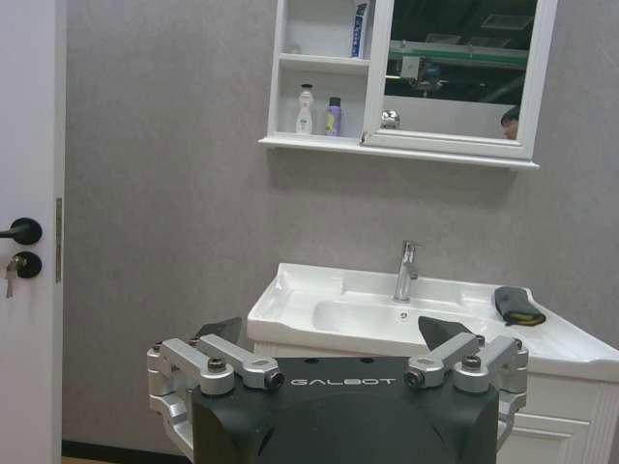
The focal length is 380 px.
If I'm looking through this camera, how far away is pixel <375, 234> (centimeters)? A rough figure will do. about 119 centimeters
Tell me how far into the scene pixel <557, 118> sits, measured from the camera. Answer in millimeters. about 1068 millimeters
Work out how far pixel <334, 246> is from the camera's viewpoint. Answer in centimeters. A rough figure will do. about 121 centimeters
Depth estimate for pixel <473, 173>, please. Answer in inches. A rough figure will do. about 44 inches
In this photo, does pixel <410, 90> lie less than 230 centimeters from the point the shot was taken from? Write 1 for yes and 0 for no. 1
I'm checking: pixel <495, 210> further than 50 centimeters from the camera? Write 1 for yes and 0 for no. 1
